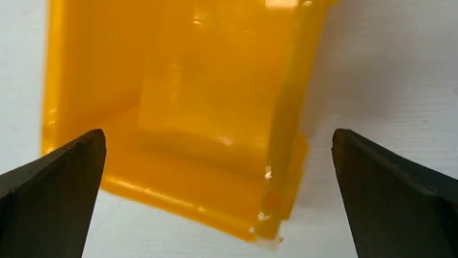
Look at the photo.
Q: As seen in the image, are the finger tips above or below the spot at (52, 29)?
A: below
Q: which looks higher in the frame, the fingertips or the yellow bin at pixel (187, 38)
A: the yellow bin at pixel (187, 38)
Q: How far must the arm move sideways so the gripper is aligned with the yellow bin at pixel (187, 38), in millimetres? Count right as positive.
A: -21
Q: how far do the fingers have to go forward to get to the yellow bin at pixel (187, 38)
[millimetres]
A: 88
